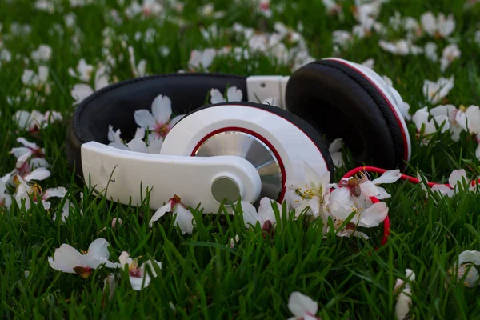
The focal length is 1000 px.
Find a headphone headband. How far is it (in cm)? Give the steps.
Position in the image: (143, 95)
Edge pixels: (70, 126), (287, 78)
Size in pixels = sqrt((287 - 70)^2 + (126 - 78)^2) = 222 px
Actual size ≈ 13.6 cm
Distance from the camera = focal length * actual size / size in pixels = 1000 * 13.6 / 222 = 61.3 cm
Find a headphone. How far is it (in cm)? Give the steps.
Position in the image: (237, 134)
Edge pixels: (69, 154), (400, 115)
Size in pixels = sqrt((400 - 69)^2 + (154 - 115)^2) = 333 px
Actual size ≈ 16.9 cm
Distance from the camera = focal length * actual size / size in pixels = 1000 * 16.9 / 333 = 50.8 cm
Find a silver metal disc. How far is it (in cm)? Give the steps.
Position in the image: (250, 154)
Edge pixels: (213, 135), (281, 181)
Size in pixels = sqrt((281 - 213)^2 + (181 - 135)^2) = 82 px
Actual size ≈ 4.0 cm
Distance from the camera = focal length * actual size / size in pixels = 1000 * 4.0 / 82 = 48.8 cm
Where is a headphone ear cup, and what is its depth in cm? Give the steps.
Position in the image: (252, 140)
Edge pixels: (175, 126), (330, 158)
Size in pixels = sqrt((330 - 175)^2 + (158 - 126)^2) = 158 px
Actual size ≈ 7.7 cm
Distance from the camera = focal length * actual size / size in pixels = 1000 * 7.7 / 158 = 48.7 cm
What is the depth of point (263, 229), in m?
0.477
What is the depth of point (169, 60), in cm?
79.5
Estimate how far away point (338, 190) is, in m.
0.478
